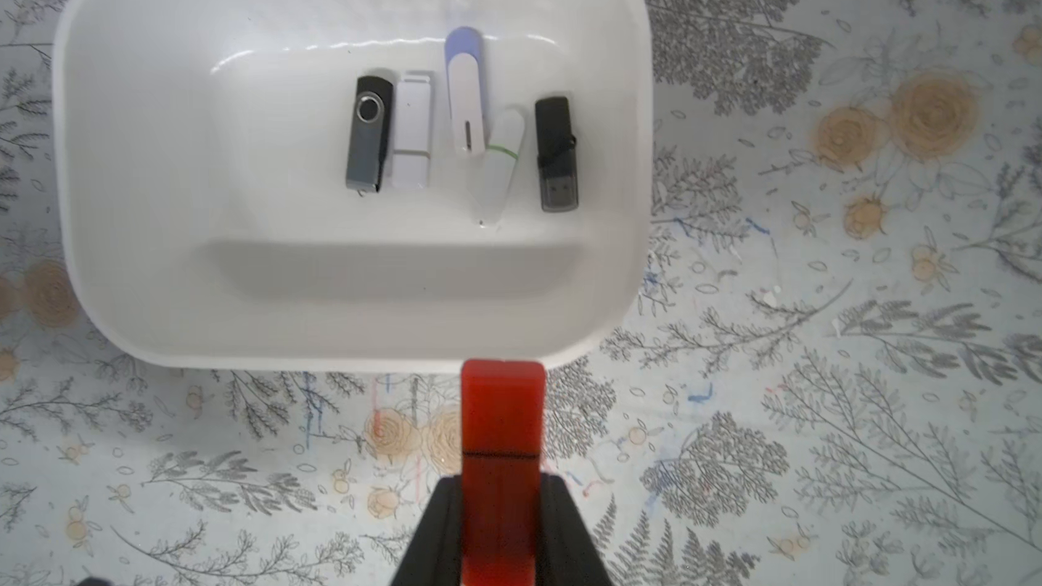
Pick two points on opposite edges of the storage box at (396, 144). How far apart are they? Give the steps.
True span ≈ 24.9 cm
Edges: (55, 162), (652, 132)
Span in pixels = √((652 - 55)² + (162 - 132)²) = 598 px
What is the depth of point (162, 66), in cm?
21.0
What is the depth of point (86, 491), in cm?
25.8
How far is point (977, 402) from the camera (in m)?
0.211
